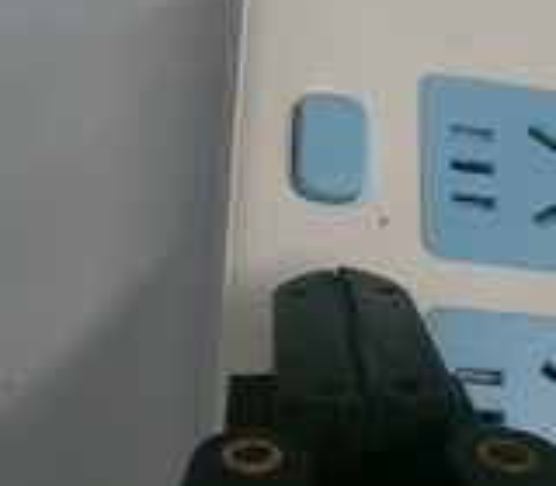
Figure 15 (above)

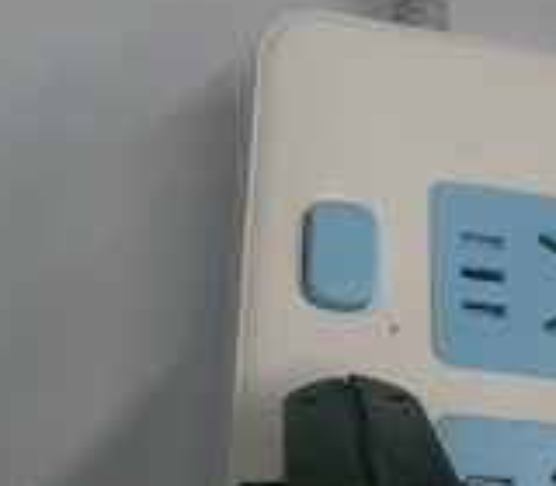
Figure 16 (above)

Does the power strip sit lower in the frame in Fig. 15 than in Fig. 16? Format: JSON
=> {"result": "no"}
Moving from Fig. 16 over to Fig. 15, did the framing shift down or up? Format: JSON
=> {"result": "down"}
